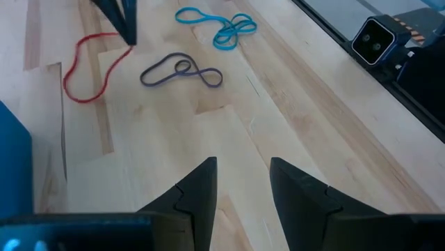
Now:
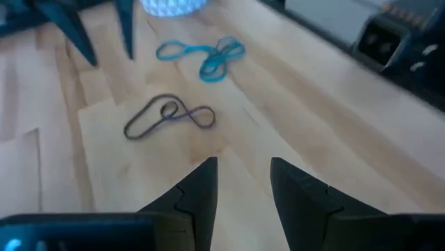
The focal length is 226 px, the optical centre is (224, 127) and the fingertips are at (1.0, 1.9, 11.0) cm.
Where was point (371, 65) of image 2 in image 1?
[361, 61]
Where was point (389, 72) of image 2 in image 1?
[374, 70]
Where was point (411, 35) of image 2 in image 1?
[399, 39]
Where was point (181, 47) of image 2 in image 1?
[199, 14]
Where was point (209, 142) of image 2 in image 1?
[214, 98]
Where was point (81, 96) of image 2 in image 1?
[101, 41]
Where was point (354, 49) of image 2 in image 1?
[349, 45]
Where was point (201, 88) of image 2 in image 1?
[213, 53]
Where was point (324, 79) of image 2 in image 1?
[319, 66]
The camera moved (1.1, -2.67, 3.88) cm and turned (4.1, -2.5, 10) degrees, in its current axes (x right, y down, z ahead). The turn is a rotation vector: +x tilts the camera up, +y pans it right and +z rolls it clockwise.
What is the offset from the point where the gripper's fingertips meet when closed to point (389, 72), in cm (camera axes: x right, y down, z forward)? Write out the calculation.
Match in image 1: (374, 70)
Lens distortion: small, but the shift is too small to rely on once the turn is undone
Depth by eye ≈ 24.3 cm
Right of the camera ≈ 17.9 cm
Down from the camera ≈ -6.0 cm
From the fingertips = (right, down, depth) - fingertips = (17.9, -6.0, 24.3) - (1.0, 1.9, 11.0) = (16.9, -7.9, 13.3) cm
If I closed now, would that point be between the fingertips? no
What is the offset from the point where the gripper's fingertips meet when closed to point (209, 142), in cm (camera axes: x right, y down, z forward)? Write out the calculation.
Match in image 1: (214, 98)
Lens distortion: small
Corrected for the turn = (214, 98) rotated by (-4.1, 2.5, -10) degrees = (220, 116)
Disparity in y = 116 - 142 = -26 px
Pixels from centre = 116 - 127 = -11 px
Depth = (focal length * move down - pixels from centre * move ahead) / disparity = (226 * (-2.67) - (-11) * 3.88) / (-26) = (-603.42 - (-42.68)) / (-26) = -560.74 / (-26) = 21.6 cm
Right of the camera = (x - centre x) * depth / focal length = (209 - 224) * 21.6 / 226 = -1.4 cm
Down from the camera = (y - centre y) * depth / focal length = (142 - 127) * 21.6 / 226 = 1.4 cm
From the fingertips = (right, down, depth) - fingertips = (-1.4, 1.4, 21.6) - (1.0, 1.9, 11.0) = (-2.4, -0.5, 10.6) cm
If I closed now, would that point be between the fingertips? no
